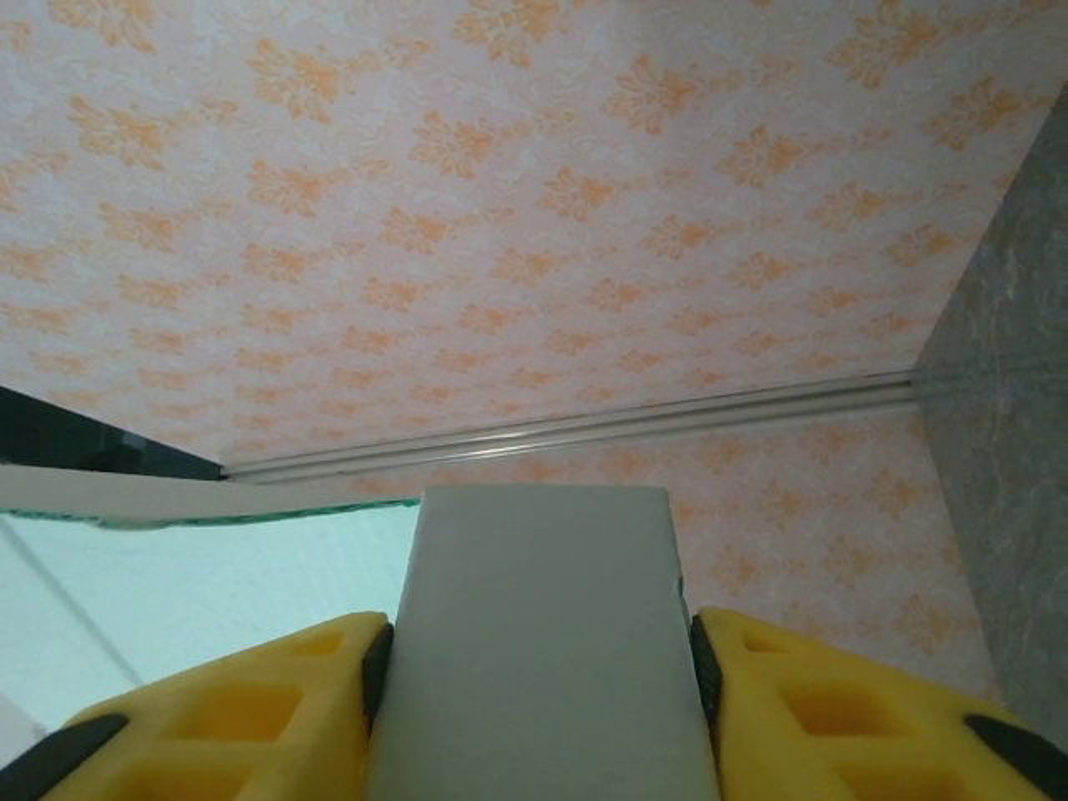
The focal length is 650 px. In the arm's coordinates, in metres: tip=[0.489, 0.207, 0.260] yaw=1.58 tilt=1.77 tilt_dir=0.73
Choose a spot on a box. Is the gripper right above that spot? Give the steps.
Box: pixel (543, 651)
Where the gripper would land: (627, 639)
Offset right in the picture ≈ -0.008 m
Offset up in the picture ≈ 0.002 m
Picture right, in the arm's axes = (cos(yaw), sin(yaw)) = (cos(1.58), sin(1.58)) = (-0.009, 1.000)
Picture up, in the arm's axes = (-sin(yaw), cos(yaw)) = (-1.000, -0.009)
Move = offset right · picture right + offset up · picture up = -0.008 · (-0.009, 1.000) + 0.002 · (-1.000, -0.009) = (-0.002, -0.008) m
Target = tip + move = (0.489, 0.207) + (-0.002, -0.008) = (0.487, 0.199) m
Distance to move = √((-0.002)² + (-0.008)²) = 0.008 m
Lined up (within 0.02 m)? 0.008 < 0.02, so yes
